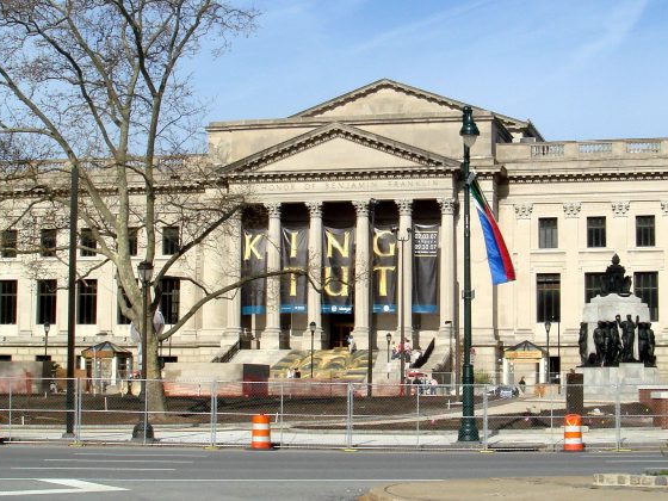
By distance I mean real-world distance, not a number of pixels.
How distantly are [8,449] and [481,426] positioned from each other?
14468mm

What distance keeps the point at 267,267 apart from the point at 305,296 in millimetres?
2873

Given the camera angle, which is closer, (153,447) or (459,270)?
(153,447)

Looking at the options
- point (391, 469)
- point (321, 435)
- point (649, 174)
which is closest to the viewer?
point (391, 469)

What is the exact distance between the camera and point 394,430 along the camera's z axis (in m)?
38.2

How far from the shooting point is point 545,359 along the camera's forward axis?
2868 inches

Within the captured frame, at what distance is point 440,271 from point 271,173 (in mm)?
11184

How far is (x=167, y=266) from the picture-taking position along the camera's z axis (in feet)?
153

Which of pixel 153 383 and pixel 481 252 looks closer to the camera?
pixel 153 383

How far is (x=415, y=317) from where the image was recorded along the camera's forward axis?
77.7 metres

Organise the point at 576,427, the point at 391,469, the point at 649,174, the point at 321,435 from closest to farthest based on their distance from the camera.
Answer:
the point at 391,469 → the point at 576,427 → the point at 321,435 → the point at 649,174

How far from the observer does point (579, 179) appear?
7837cm

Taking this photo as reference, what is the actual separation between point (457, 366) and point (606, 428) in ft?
106

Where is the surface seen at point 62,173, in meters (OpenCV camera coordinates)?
(-11.51, -3.27, 58.29)

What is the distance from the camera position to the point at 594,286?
7776 cm

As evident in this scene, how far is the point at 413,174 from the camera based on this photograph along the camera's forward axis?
250 ft

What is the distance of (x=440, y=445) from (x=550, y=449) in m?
2.62

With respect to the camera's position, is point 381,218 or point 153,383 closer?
point 153,383

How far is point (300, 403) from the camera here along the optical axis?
45985 mm

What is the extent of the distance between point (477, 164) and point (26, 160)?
3728 cm

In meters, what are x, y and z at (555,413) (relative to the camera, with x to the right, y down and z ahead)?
(6.99, 5.15, 42.48)

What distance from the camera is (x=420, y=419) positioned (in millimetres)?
40138

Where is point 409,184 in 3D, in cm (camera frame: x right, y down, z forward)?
(428, -374, 7638)
